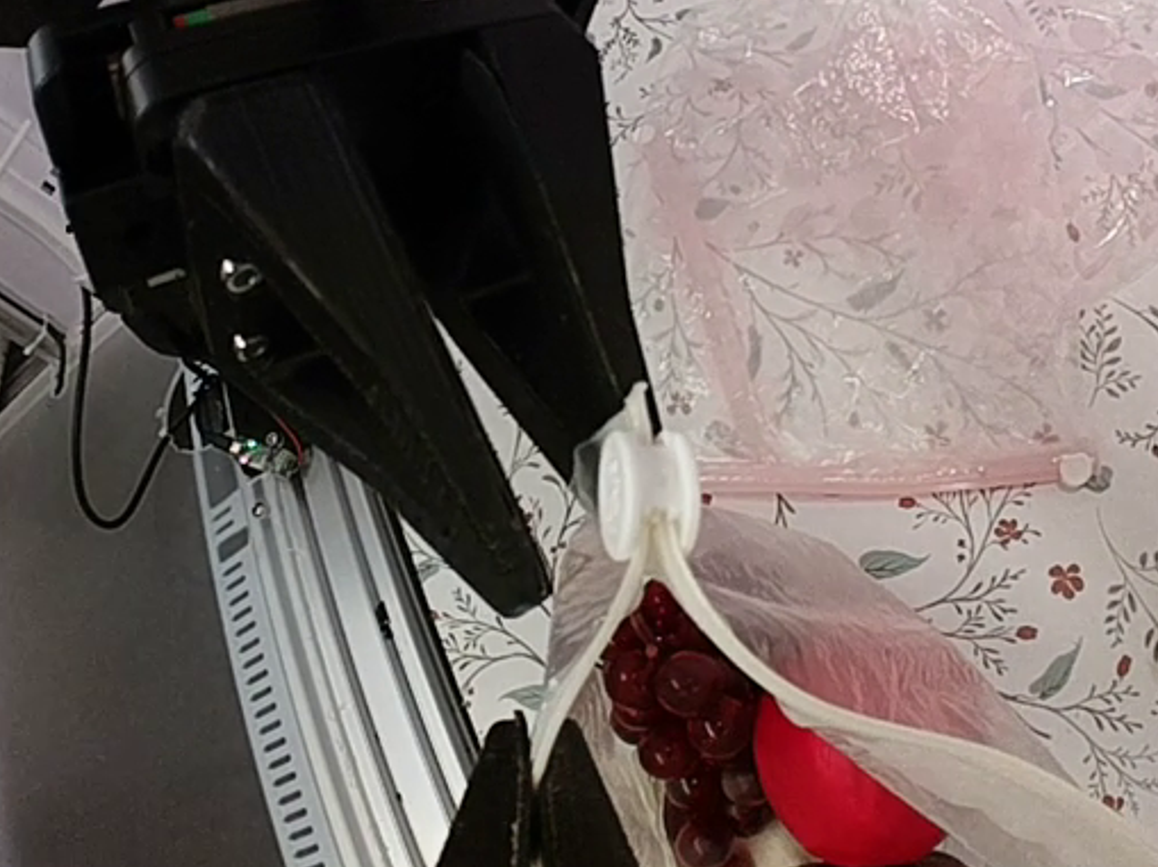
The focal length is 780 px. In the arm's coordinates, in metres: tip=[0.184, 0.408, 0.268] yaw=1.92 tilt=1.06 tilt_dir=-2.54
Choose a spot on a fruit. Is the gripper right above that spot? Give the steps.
Fruit: pixel (826, 799)
Going straight down, the gripper lands at: (778, 761)
Gap right in the picture ≈ 0.027 m
Gap up in the picture ≈ -0.015 m
Picture right, in the arm's axes = (cos(yaw), sin(yaw)) = (cos(1.92), sin(1.92)) = (-0.342, 0.940)
Picture up, in the arm's axes = (-sin(yaw), cos(yaw)) = (-0.940, -0.342)
Move = gap right × picture right + gap up × picture up = 0.027 × (-0.342, 0.940) + (-0.015) × (-0.940, -0.342) = (0.005, 0.031) m
Goal = tip + move = (0.184, 0.408) + (0.005, 0.031) = (0.189, 0.439) m
Length of the move = √(0.005² + 0.031²) = 0.031 m
Lined up (within 0.02 m)? 0.031 ≥ 0.02, so no
